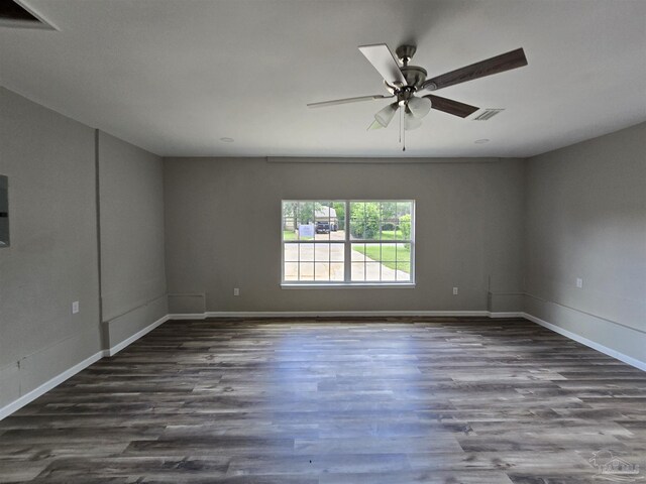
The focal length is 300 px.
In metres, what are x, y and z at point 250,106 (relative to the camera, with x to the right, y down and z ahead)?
(-0.64, -1.20, 2.64)

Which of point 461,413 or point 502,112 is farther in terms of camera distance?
point 502,112

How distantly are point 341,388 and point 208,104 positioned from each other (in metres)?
2.79

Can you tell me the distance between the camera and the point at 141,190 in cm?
418

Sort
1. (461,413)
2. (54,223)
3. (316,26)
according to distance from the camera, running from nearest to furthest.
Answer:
(316,26), (461,413), (54,223)

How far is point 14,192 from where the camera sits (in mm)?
2449

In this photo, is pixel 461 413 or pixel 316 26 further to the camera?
pixel 461 413

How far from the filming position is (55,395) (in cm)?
263

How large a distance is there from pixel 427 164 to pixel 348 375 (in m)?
3.49

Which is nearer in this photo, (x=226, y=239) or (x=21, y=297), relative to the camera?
(x=21, y=297)

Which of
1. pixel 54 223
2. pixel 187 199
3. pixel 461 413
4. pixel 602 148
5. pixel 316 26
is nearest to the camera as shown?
pixel 316 26

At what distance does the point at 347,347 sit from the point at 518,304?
3.16m

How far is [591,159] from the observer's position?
3.68m

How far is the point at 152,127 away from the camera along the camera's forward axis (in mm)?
3244

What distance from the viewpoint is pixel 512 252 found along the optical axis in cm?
488

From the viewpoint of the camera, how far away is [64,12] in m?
1.48

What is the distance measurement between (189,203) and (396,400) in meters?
4.05

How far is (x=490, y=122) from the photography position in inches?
122

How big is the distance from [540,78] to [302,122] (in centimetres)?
200

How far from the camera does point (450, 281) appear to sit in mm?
4895

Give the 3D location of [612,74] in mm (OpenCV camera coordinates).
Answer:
(2016, -1171, 2082)

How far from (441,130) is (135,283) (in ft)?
14.3

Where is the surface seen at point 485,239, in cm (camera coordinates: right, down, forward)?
(264, -4, 486)
